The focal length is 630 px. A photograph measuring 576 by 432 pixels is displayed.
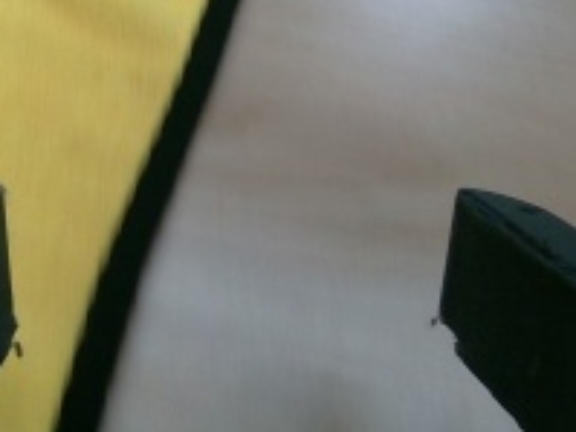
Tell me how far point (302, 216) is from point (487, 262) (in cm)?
7.1

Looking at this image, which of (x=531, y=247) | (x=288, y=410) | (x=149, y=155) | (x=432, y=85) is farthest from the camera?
(x=432, y=85)

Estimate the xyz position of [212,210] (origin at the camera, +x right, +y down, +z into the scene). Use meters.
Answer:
(-0.019, -0.001, 0.158)

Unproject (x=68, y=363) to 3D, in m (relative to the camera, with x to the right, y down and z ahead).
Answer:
(-0.049, 0.033, 0.136)

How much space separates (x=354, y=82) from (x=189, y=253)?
71 mm

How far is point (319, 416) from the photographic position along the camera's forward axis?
0.456ft

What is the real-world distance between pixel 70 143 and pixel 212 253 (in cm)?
5.0

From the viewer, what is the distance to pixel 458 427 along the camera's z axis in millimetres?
142

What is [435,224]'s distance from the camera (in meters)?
0.165

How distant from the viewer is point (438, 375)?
0.147 meters

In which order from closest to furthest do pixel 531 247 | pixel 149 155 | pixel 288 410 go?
pixel 531 247 → pixel 288 410 → pixel 149 155

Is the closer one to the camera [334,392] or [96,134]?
[334,392]

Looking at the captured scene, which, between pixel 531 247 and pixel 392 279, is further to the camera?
pixel 392 279

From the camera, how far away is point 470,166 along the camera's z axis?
17.4cm

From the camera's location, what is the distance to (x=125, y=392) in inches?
5.30

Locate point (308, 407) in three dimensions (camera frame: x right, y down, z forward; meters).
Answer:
(0.004, 0.041, 0.139)

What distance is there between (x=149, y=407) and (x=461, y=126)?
11.1cm

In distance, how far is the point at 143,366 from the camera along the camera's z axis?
138 mm

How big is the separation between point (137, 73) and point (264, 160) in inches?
1.81

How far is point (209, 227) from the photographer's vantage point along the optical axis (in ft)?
0.511

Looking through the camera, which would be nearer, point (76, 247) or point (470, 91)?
point (76, 247)

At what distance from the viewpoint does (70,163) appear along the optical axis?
0.520ft

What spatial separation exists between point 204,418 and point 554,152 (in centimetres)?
11.5
